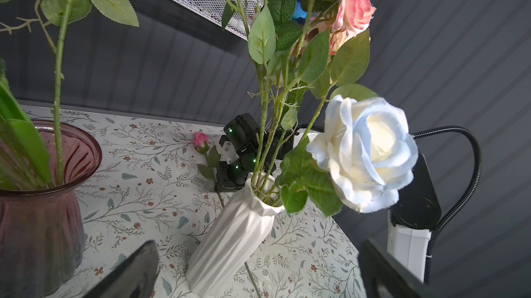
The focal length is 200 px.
### 10 cm forward along the gripper axis — would that still leave it short of the white vase seen at 241,228?
yes

### Does reaching the pale rose seen at 366,150 mean moving the hand left or right?
right

### Could you tell me the side and height adjustment to line the gripper up with the thick green stem seen at 59,77? Measure in centimeters. A rough figure will do. Use signs: + is right and down.
-21, -4

### distance left right from fingers to the white vase seen at 241,228? Measure in centimeters. A rough figure will do. Count right as positive.
-2

### How much approach distance remains between the fingertips and the thick green stem seen at 59,77? Measure in centimeters. A rough figure will do.
16

